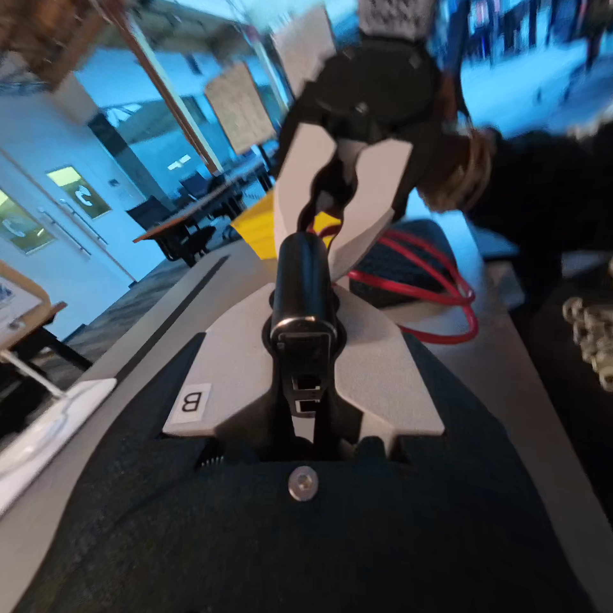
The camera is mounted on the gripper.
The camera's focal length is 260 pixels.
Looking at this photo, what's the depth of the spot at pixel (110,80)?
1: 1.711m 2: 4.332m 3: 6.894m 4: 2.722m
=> 2
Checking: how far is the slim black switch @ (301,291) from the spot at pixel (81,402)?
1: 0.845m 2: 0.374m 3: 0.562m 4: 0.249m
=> 3
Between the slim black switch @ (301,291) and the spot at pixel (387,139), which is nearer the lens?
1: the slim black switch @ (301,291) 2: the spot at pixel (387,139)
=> 1
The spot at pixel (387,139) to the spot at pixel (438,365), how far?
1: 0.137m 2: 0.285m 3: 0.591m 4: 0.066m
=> 1
